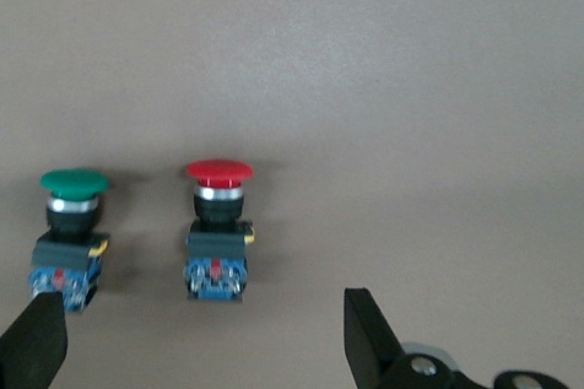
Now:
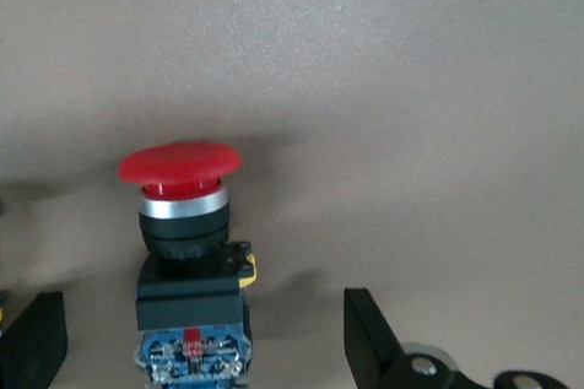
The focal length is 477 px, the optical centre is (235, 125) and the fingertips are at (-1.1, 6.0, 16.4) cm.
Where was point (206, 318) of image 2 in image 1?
[224, 255]
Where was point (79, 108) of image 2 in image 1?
[163, 133]
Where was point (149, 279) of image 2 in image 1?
[195, 230]
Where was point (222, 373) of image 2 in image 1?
[229, 288]
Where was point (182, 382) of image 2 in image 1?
[206, 290]
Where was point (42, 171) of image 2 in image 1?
[137, 166]
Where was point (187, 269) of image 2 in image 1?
[217, 227]
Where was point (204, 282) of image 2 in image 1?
[225, 236]
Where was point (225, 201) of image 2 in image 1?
[242, 194]
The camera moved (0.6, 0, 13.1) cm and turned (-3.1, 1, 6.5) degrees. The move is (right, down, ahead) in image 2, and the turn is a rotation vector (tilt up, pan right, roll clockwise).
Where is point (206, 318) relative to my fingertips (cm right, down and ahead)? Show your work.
Same point in image 1: (224, 255)
Lens distortion: small
With the camera's turn undone = (224, 255) rotated by (3.1, -1, -6.5) degrees = (229, 229)
Parallax in y = 229 - 318 = -89 px
Pixels from centre = 229 - 125 = 104 px
Depth = (focal length * move down - pixels from centre * move ahead) / parallax = (477 * 0 - 104 * 13.1) / (-89) = (0 - 1362.4) / (-89) = -1362.4 / (-89) = 15.3 cm
Right of the camera = (x - centre x) * depth / focal length = (206 - 235) * 15.3 / 477 = -0.9 cm
Down from the camera = (y - centre y) * depth / focal length = (318 - 125) * 15.3 / 477 = 6.2 cm
From the fingertips = (right, down, depth) - fingertips = (-0.9, 6.2, 15.3) - (-1.1, 6.0, 16.4) = (0.2, 0.2, -1.1) cm
Between the fingers? yes
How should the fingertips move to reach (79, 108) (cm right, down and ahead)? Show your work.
Same point in image 1: (163, 133)
Lens distortion: small
With the camera's turn undone = (163, 133) rotated by (3.1, -1, -6.5) degrees = (154, 116)
Parallax in x = 154 - 79 = 75 px
Pixels from centre = 154 - 235 = -81 px
Depth = (focal length * move right - pixels from centre * move ahead) / parallax = (477 * 0.6 - (-81) * 13.1) / 75 = (286.2 - (-1061.1)) / 75 = 1347.3 / 75 = 18.0 cm
Right of the camera = (x - centre x) * depth / focal length = (79 - 235) * 18.0 / 477 = -5.9 cm
Down from the camera = (y - centre y) * depth / focal length = (108 - 125) * 18.0 / 477 = -0.6 cm
From the fingertips = (right, down, depth) - fingertips = (-5.9, -0.6, 18.0) - (-1.1, 6.0, 16.4) = (-4.8, -6.6, 1.6) cm
Between the fingers? no
